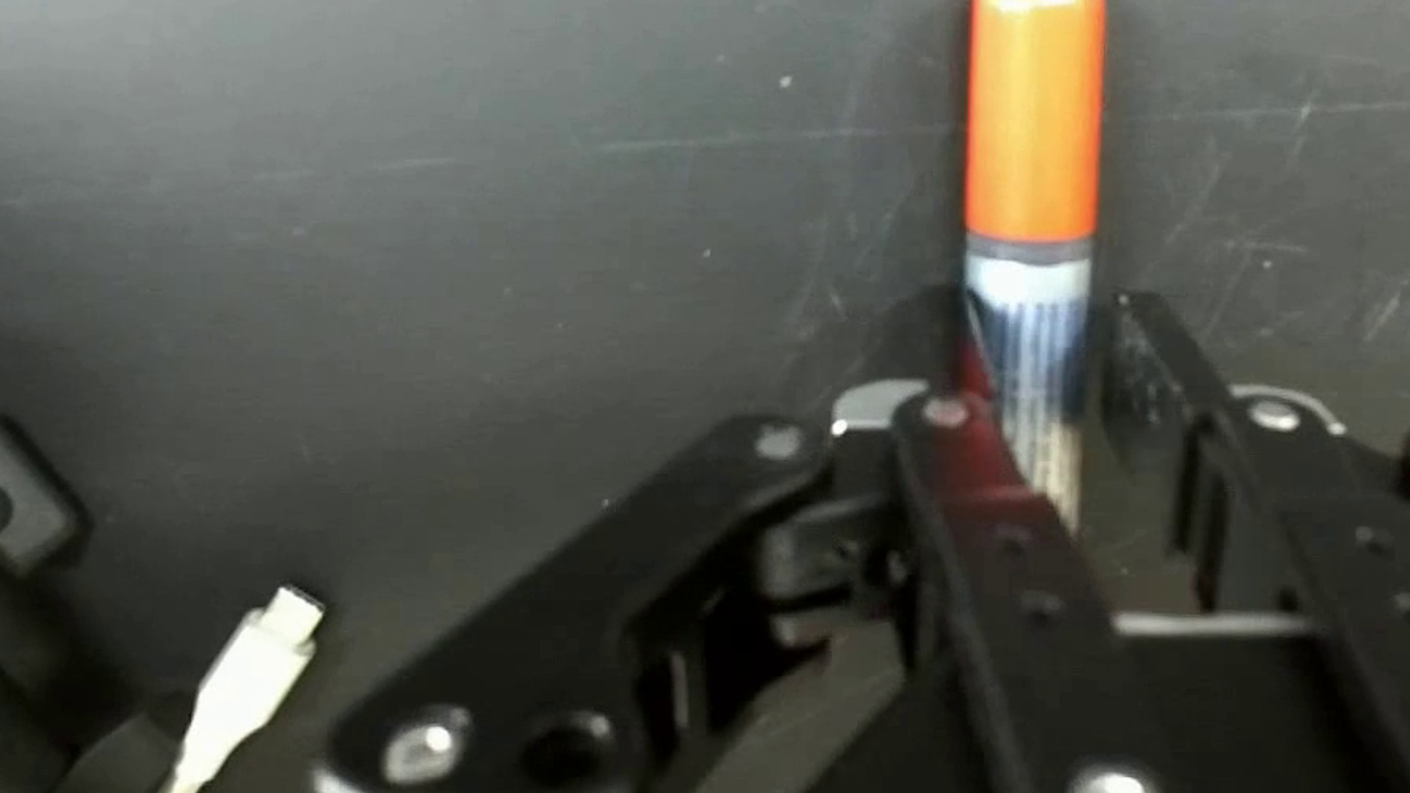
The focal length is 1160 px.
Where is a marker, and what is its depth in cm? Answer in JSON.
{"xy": [1039, 2], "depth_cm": 15.3}
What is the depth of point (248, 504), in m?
0.182
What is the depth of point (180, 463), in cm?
18.0
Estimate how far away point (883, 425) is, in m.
0.145
